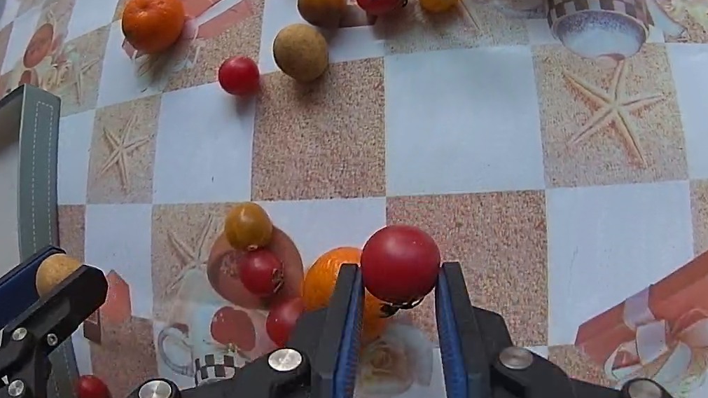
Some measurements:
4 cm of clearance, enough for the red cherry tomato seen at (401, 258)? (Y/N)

Y.

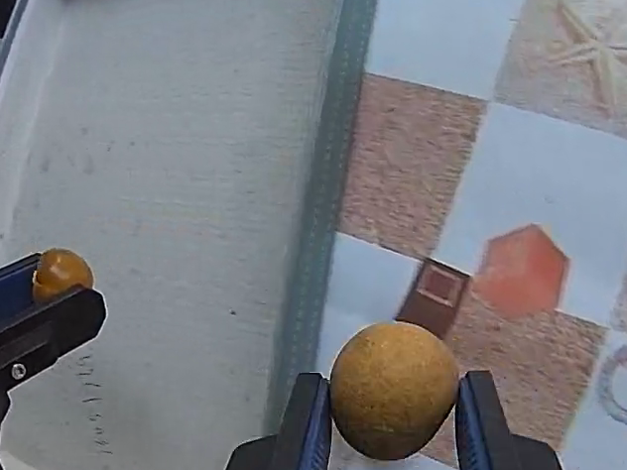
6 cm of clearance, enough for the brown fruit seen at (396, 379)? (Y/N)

Y.

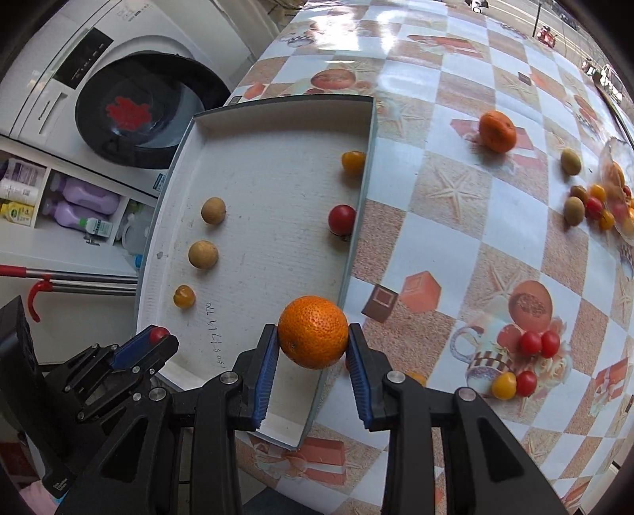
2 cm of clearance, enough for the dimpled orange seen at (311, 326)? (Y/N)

N.

